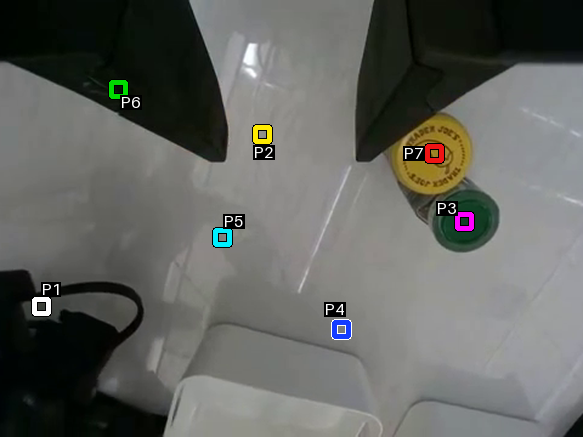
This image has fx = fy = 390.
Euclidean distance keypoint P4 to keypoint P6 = 39 cm.
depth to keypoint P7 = 23 cm.
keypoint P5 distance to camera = 38 cm.
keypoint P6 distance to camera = 7 cm.
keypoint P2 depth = 34 cm.
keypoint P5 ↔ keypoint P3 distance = 22 cm.
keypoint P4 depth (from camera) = 42 cm.
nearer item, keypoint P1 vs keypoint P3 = Keypoint P3.
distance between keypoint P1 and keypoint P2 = 29 cm.
